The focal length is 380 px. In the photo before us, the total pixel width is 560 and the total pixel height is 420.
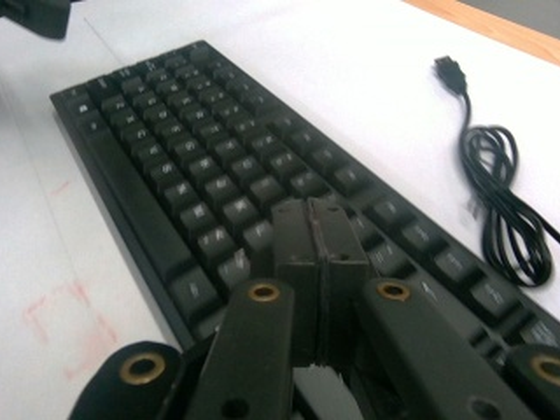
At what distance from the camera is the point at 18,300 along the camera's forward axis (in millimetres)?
177

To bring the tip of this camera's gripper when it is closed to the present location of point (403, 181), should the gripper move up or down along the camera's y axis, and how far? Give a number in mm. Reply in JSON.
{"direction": "up", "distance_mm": 24}

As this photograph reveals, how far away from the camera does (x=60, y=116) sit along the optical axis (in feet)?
0.819

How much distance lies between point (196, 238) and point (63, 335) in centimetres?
7.2

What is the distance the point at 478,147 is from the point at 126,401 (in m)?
0.246

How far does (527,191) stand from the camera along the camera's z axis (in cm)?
22.7

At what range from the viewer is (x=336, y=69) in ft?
1.026

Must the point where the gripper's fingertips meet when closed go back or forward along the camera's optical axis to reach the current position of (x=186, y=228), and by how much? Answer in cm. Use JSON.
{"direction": "forward", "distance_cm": 6.9}

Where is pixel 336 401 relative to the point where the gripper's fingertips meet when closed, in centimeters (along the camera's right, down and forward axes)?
(1.4, 6.0, 1.9)

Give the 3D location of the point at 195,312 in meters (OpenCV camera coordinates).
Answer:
(-0.035, 0.042, 0.154)

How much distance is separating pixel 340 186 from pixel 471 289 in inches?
3.02

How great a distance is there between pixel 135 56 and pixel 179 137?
0.150 m

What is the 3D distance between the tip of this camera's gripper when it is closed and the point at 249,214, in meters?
0.075

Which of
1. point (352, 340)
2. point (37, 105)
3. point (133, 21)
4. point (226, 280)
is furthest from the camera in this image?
point (133, 21)

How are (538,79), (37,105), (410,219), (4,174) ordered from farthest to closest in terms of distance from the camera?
(538,79) → (37,105) → (4,174) → (410,219)

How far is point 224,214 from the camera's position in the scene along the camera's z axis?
0.186 metres

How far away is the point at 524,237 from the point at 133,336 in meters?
0.186

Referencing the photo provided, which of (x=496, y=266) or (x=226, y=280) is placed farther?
(x=496, y=266)

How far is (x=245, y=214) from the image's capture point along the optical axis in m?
0.185

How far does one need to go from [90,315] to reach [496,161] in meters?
0.240

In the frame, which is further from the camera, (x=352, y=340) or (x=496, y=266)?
(x=496, y=266)

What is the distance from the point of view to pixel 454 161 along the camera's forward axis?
242mm

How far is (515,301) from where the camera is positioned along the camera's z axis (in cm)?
15.3

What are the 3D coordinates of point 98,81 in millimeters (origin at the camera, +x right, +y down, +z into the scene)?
(-129, -92, 267)

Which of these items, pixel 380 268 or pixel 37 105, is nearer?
pixel 380 268

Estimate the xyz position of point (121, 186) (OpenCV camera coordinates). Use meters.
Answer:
(-0.085, -0.013, 0.202)

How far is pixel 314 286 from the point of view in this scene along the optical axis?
7.7 cm
